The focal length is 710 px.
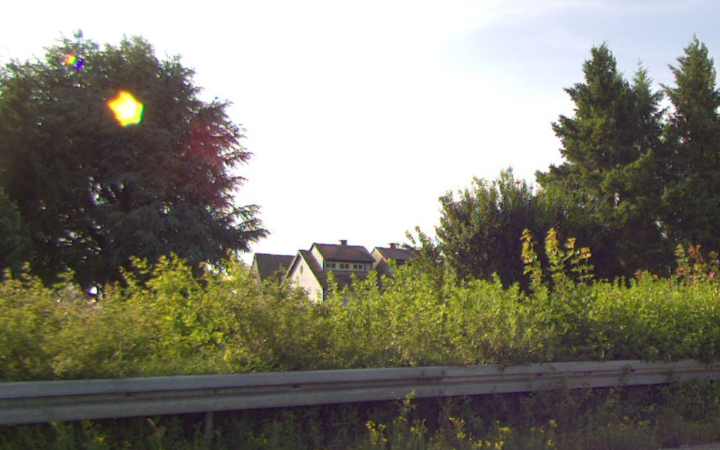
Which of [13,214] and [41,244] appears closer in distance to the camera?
[13,214]

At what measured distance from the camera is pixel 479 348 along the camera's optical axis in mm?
7380

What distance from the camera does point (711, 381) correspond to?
8002 mm

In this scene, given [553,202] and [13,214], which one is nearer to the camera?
[13,214]

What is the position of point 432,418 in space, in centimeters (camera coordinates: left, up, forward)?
(-77, -199, 740)

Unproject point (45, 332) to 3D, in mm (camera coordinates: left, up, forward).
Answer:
(2519, -865, 6219)

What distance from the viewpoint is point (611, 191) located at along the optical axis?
120 ft

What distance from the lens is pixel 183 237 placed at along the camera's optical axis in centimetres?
2742

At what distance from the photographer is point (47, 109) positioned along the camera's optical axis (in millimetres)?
27211

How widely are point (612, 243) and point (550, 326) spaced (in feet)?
78.0

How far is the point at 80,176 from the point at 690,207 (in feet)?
83.1

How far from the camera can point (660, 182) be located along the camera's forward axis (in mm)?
28968

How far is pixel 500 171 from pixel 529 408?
24104mm

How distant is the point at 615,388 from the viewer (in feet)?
26.0

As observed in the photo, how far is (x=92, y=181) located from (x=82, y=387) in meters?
29.5

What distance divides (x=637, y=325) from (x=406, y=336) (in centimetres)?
294

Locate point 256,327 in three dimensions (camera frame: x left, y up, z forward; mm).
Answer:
(984, -975, 7114)

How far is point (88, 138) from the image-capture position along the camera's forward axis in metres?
27.9

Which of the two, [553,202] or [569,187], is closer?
[553,202]

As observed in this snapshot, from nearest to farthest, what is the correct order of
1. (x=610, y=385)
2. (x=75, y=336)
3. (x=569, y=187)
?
(x=75, y=336), (x=610, y=385), (x=569, y=187)

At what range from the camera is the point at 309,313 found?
7669 mm

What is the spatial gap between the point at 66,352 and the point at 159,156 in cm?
2269

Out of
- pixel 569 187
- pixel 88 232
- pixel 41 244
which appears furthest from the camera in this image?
pixel 569 187
